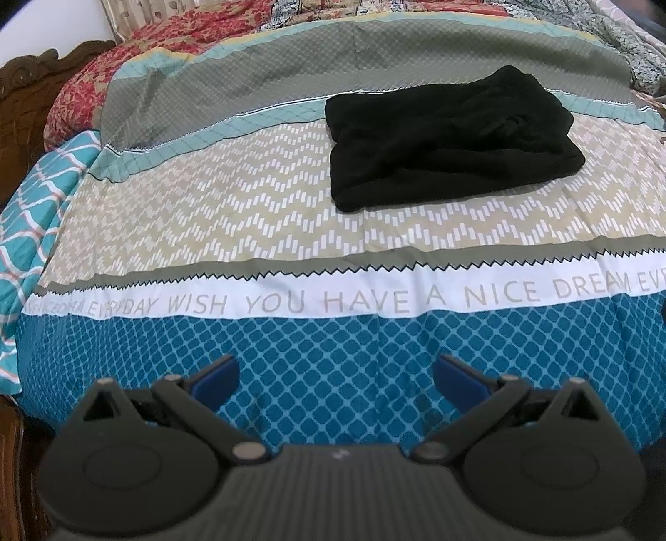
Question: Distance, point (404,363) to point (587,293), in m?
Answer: 0.157 meters

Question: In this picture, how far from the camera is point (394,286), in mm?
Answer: 226 millimeters

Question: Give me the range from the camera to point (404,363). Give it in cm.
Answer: 19.2 centimeters

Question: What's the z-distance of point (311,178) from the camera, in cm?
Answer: 32.6 centimeters

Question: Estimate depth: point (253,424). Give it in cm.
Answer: 18.3 centimeters

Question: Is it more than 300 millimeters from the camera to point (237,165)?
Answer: Yes

